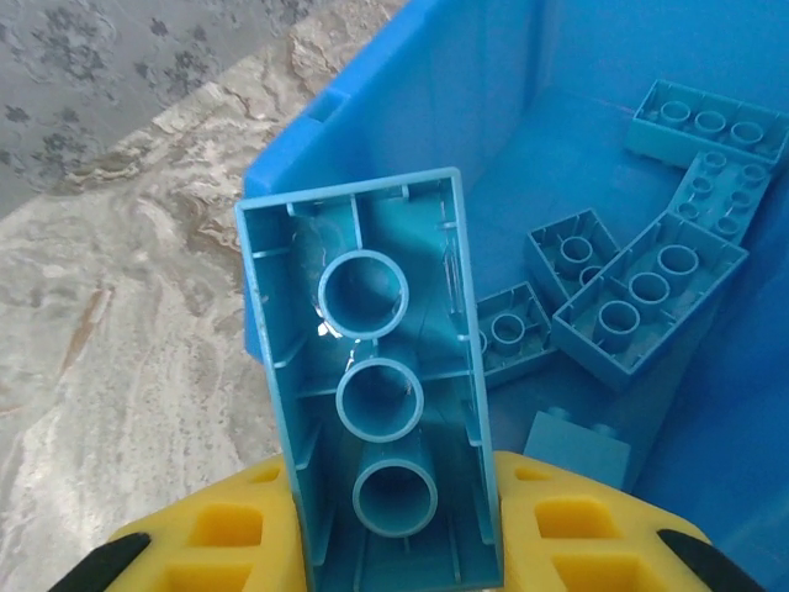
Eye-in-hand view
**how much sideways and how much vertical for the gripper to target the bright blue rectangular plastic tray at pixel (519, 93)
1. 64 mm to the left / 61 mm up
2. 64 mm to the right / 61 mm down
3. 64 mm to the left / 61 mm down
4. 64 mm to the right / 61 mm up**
4.

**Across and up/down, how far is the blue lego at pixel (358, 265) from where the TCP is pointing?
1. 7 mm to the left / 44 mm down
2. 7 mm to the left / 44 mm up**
2.

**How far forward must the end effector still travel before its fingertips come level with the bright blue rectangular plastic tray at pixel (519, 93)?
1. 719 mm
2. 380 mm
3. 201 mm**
3.

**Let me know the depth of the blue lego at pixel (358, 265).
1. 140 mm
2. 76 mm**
2.

